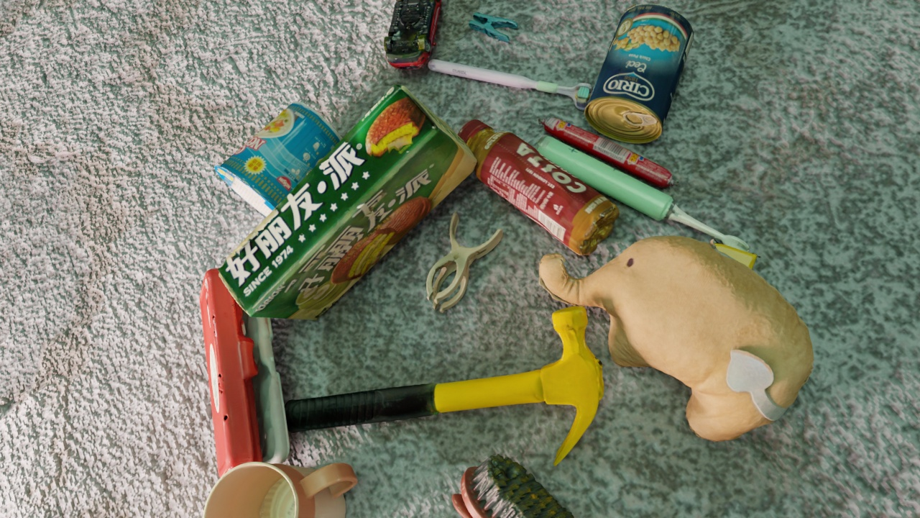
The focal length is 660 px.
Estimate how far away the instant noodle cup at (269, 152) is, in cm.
70.2
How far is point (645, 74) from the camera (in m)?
0.602
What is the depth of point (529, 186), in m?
0.611
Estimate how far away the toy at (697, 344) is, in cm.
54.7
